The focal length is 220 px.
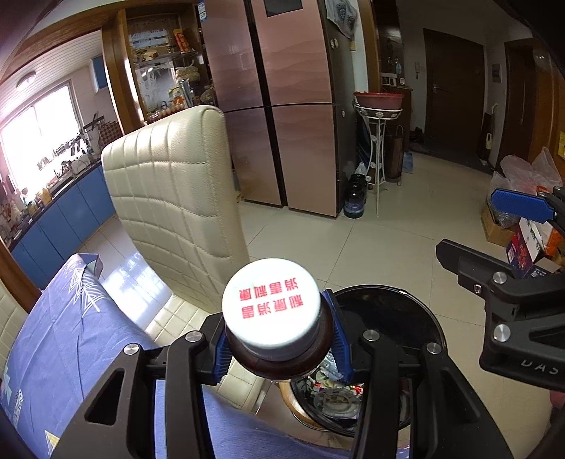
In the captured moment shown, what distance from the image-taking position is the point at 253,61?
96.5 cm

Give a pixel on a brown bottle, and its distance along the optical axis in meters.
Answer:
(272, 314), 0.059 meters

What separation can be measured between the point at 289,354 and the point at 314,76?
4.068 feet

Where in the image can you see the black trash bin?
[399,314]

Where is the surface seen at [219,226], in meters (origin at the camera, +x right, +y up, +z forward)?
(-0.076, 0.017, 0.256)

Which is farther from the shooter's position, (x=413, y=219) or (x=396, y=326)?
(x=413, y=219)

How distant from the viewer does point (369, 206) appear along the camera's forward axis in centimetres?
159.8

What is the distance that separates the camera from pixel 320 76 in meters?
0.89

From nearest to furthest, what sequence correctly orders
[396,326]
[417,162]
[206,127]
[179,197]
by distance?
[206,127], [179,197], [396,326], [417,162]

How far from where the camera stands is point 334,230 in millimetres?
1447

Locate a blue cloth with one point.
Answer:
(63,339)

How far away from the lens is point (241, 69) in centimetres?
103.0

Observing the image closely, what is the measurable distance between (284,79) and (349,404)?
1392 mm

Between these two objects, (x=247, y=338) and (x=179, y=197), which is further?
(x=179, y=197)

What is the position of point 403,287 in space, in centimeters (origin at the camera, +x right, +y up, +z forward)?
(65.9, -26.0, 103.2)

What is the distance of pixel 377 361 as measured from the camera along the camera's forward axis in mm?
61

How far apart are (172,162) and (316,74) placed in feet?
3.47

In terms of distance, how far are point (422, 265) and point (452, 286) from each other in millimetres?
242

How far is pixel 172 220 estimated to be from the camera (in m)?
0.32

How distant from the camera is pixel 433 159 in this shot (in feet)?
7.22
